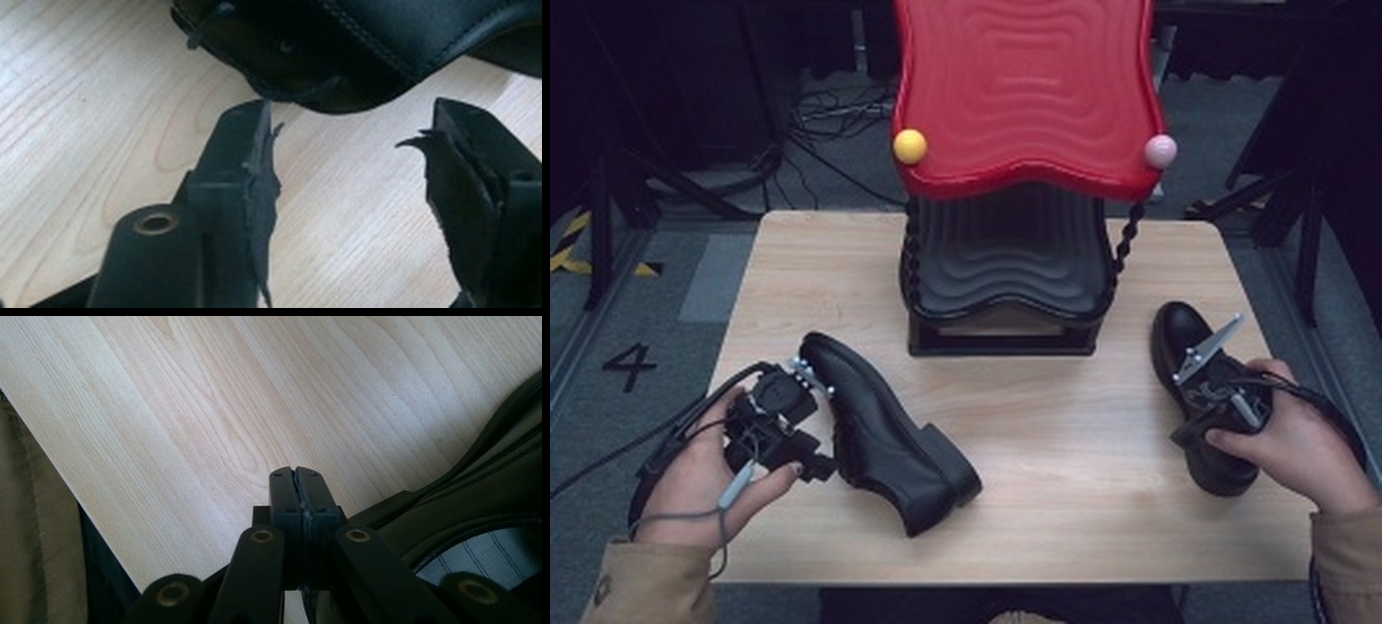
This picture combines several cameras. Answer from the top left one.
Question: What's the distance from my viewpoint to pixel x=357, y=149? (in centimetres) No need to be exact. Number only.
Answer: 21

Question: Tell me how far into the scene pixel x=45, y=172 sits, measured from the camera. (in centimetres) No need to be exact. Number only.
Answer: 20

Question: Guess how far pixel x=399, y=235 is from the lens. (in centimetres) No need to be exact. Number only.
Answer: 21

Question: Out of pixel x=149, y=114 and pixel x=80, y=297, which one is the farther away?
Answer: pixel x=149, y=114

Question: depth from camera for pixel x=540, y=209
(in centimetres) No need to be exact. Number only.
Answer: 7

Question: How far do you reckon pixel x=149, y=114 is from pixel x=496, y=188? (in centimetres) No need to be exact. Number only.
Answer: 15

